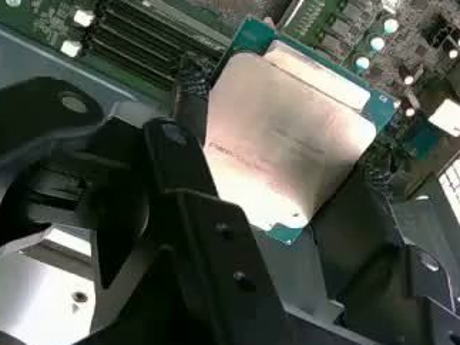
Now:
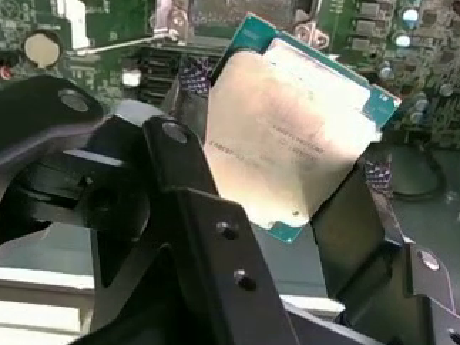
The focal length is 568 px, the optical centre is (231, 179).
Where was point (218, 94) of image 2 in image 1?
moved
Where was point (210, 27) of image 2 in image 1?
out of view
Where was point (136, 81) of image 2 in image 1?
[86, 23]
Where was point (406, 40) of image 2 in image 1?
hidden
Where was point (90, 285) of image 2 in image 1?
out of view
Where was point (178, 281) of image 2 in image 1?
on the gripper
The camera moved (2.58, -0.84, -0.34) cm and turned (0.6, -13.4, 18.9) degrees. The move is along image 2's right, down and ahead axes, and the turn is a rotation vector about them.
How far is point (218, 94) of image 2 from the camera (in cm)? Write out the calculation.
Same point in image 1: it moved, so can't triangulate
Depth by eye ≈ 13.8 cm
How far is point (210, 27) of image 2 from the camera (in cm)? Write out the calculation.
Same point in image 1: out of view, so can't triangulate
Depth by eye ≈ 32.0 cm
